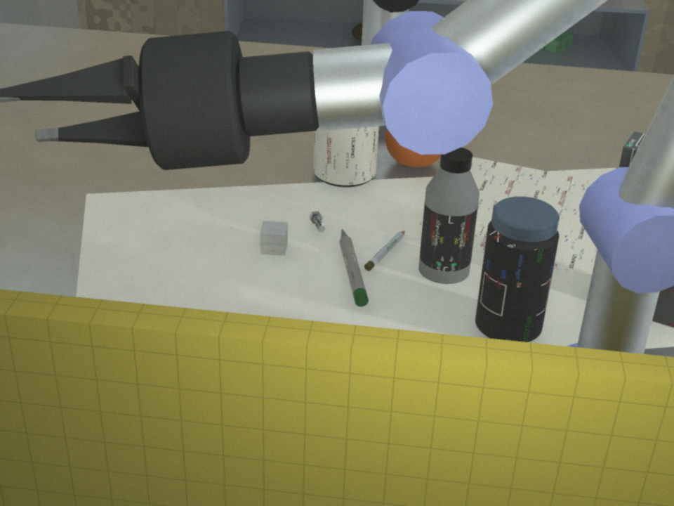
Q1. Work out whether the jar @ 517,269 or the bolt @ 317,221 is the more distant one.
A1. the bolt

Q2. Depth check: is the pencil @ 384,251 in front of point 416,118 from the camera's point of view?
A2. no

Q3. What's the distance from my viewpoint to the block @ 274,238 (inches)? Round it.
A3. 39 inches

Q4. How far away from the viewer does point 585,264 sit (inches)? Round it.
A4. 40 inches

